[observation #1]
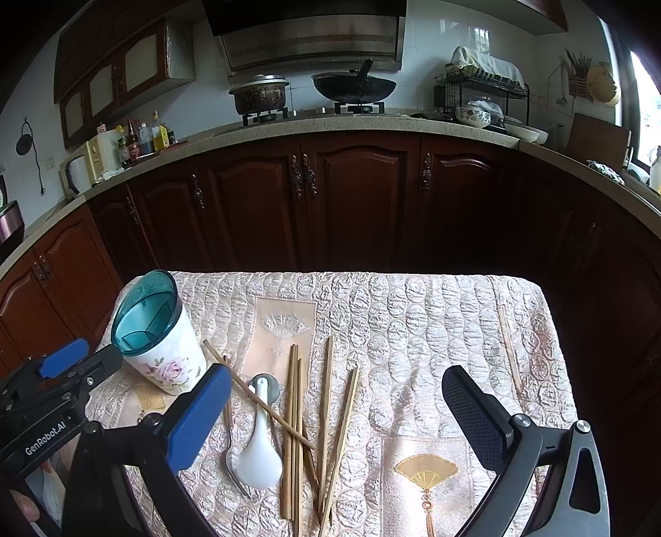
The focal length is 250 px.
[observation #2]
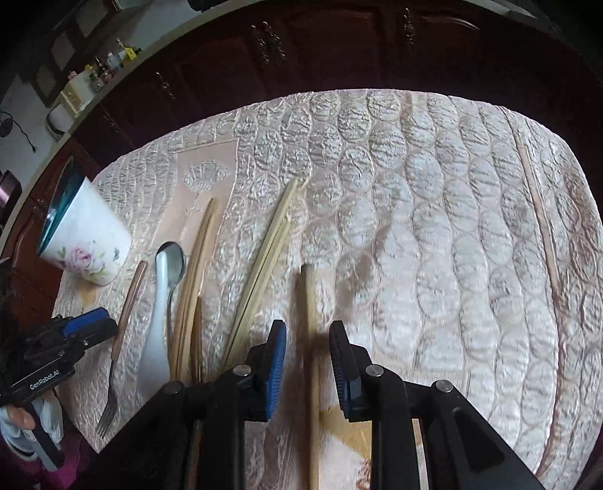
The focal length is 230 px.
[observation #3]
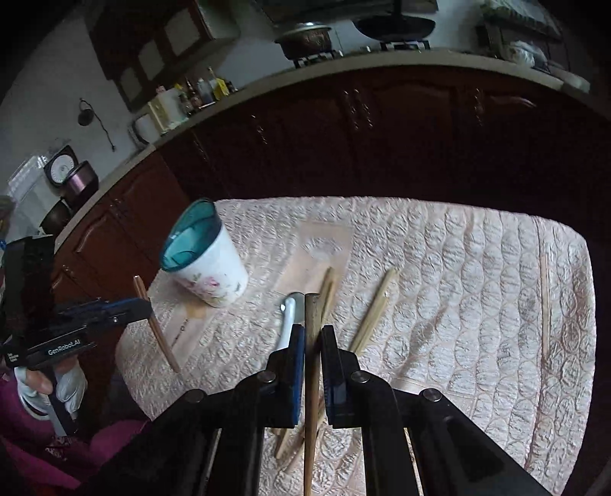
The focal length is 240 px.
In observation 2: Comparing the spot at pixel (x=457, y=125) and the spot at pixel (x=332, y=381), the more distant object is the spot at pixel (x=457, y=125).
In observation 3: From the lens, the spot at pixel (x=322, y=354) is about 10 centimeters away.
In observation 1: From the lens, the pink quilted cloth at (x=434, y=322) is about 34 centimeters away.
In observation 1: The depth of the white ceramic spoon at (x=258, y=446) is 24 centimeters.
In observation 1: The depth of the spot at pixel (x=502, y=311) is 33 centimeters.
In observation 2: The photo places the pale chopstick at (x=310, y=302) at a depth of 15 centimeters.
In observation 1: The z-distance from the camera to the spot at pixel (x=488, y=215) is 83 centimeters.
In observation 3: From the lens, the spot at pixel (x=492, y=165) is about 58 centimeters away.
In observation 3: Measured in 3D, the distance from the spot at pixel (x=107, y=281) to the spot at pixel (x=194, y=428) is 138 centimeters.
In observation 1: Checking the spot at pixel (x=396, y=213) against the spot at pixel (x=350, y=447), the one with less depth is the spot at pixel (x=350, y=447).
